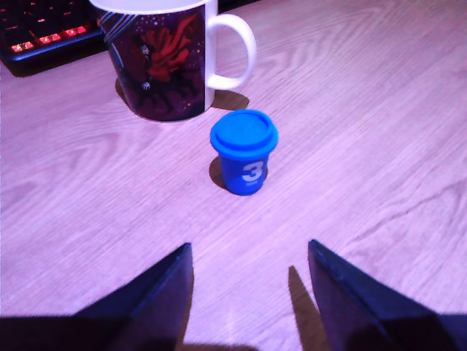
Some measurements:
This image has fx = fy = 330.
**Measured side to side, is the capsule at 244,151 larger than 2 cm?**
yes

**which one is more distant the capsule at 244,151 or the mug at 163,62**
mug

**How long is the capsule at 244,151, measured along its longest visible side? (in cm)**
4.7

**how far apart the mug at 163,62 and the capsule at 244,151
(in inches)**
3.5

